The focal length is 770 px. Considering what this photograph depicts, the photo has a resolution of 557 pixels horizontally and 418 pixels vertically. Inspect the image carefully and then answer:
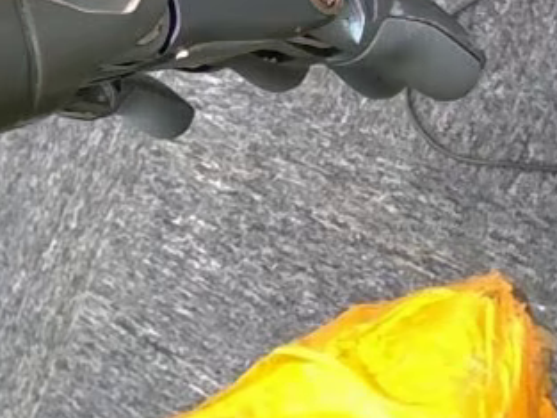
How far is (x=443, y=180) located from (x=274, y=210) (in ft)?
0.449

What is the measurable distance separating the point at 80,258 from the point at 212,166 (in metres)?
0.156

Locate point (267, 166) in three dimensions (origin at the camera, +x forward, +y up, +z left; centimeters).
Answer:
(63.0, 3.3, 0.9)

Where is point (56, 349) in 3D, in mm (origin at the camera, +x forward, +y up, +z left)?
(699, -130, 204)

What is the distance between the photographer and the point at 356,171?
1.957 feet

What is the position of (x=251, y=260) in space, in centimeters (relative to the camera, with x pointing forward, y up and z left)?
(62.6, -4.3, 2.2)

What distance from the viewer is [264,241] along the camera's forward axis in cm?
62.3

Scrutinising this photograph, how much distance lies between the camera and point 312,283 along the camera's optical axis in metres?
0.601

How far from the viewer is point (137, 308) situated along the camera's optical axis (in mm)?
667

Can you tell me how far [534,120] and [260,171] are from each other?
215mm

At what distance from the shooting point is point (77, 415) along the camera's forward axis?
2.231 ft

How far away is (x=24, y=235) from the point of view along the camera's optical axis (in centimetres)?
73.3

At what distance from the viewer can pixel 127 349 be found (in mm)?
666

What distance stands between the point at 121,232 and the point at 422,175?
0.272 m

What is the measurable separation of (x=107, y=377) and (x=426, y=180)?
32.5cm

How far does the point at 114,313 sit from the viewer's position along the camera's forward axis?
0.676 m

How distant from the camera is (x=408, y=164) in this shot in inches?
22.83
